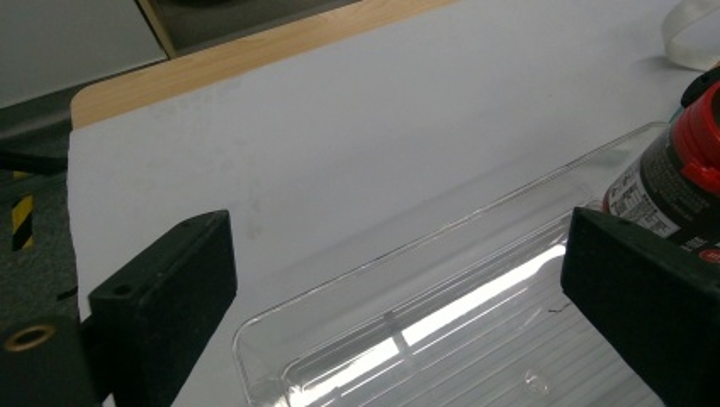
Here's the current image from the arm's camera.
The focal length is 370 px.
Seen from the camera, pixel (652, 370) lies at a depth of 3 in.
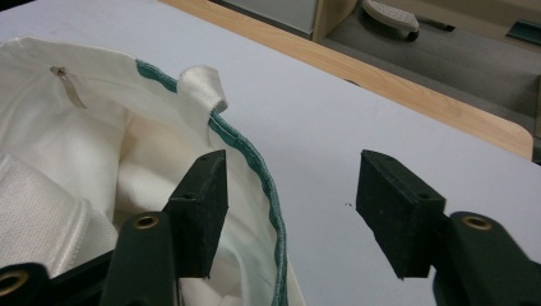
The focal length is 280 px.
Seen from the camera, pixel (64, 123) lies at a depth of 8 in.
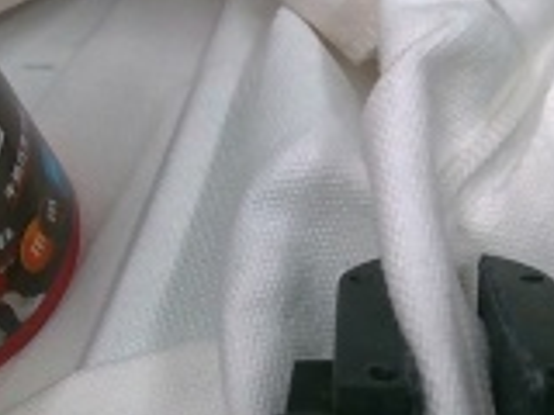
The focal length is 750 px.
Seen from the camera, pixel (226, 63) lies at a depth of 7 in.
